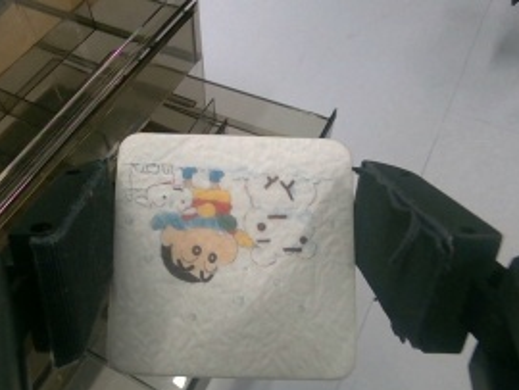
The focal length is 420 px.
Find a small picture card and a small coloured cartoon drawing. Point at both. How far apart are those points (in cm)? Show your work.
Small picture card: pixel (231, 296), depth: about 8.6 cm
Small coloured cartoon drawing: pixel (204, 239), depth: about 8.8 cm
Difference across the image: about 1.3 cm
Depth difference = 8.8 - 8.6 = 0.2 cm
Straight-line distance = sqrt(difference across the image^2 + depth difference^2) = sqrt(1.3^2 + 0.2^2) = 1.3 cm
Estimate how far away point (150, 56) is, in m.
0.182
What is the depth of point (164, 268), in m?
0.088
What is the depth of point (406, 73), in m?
0.304
